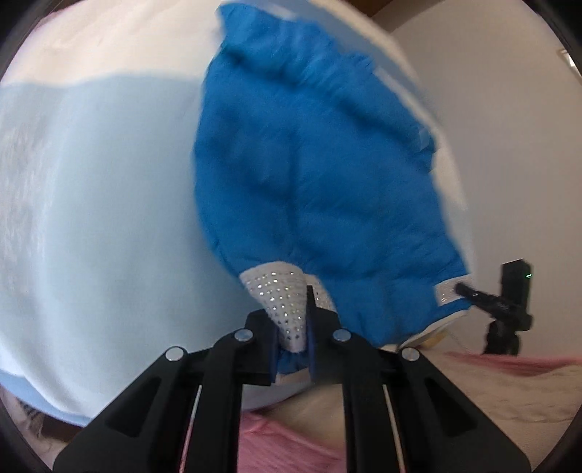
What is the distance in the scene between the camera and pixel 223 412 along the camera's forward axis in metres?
0.04

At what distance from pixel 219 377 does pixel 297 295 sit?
54 millimetres

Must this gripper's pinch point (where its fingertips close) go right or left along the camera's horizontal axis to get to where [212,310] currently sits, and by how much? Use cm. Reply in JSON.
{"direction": "left", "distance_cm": 6.3}

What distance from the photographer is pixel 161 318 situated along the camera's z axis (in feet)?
0.47

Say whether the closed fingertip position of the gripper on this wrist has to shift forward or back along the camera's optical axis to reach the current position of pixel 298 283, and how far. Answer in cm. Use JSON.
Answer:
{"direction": "back", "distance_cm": 2.5}

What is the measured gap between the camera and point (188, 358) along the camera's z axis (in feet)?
0.21

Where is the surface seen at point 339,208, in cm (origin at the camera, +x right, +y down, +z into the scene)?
(4.2, -3.0, 19.6)

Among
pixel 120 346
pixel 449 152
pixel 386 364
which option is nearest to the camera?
pixel 386 364

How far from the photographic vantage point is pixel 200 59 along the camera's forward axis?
189 mm

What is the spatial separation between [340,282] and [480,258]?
805mm

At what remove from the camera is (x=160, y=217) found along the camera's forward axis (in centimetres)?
15.6

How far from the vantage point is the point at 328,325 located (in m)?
0.08

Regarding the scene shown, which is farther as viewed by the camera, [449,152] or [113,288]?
[449,152]

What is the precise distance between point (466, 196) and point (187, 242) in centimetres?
93.9

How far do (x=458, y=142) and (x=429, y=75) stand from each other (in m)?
0.40

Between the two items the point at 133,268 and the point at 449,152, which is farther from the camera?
the point at 449,152

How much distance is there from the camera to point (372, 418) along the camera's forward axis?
0.132 ft

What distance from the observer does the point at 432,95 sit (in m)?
0.72

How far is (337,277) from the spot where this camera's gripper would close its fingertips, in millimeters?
74

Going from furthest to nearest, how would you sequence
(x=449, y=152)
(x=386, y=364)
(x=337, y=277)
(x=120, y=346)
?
(x=449, y=152)
(x=337, y=277)
(x=120, y=346)
(x=386, y=364)

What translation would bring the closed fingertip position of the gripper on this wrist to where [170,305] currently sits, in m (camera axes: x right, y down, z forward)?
(-0.093, 0.014, 0.017)

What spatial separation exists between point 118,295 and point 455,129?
1.11 m

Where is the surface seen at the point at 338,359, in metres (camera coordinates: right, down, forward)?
(0.016, 0.040, 0.068)

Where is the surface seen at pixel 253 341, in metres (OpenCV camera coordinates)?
(-0.014, 0.036, 0.074)

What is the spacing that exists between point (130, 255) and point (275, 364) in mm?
143

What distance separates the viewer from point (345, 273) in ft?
0.64
